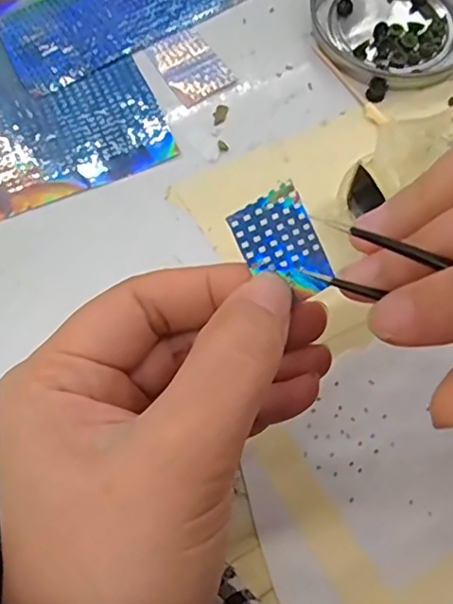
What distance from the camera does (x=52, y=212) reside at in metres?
0.242

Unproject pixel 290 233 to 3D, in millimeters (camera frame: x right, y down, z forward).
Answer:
(17, -17, 154)

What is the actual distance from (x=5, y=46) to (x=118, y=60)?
5.3 cm

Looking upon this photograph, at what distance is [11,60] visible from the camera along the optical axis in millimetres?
276

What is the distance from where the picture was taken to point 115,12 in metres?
0.289

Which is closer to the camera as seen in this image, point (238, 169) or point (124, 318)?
point (124, 318)

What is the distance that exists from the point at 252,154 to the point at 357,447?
13.4cm

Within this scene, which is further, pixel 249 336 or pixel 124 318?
pixel 124 318

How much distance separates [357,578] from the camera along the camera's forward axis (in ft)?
0.604

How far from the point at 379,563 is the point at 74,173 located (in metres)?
0.197

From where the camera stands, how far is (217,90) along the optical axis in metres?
0.273

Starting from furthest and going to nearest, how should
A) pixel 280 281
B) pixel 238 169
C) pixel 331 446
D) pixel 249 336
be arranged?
1. pixel 238 169
2. pixel 331 446
3. pixel 280 281
4. pixel 249 336

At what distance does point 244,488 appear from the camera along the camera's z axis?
0.198m

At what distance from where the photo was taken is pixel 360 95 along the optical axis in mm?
272

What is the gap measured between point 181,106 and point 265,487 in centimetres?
17.2

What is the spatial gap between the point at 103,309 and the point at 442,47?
22.4 cm

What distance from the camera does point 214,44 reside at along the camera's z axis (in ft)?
0.933

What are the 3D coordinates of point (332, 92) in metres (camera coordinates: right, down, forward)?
(0.048, -0.095, 0.274)

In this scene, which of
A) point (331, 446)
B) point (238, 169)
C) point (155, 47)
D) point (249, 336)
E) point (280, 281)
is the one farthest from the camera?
point (155, 47)

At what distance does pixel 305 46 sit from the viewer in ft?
0.935

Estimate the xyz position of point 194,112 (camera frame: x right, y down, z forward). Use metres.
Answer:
(-0.015, -0.084, 0.267)

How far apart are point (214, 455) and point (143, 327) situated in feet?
0.162

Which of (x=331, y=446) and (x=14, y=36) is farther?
(x=14, y=36)
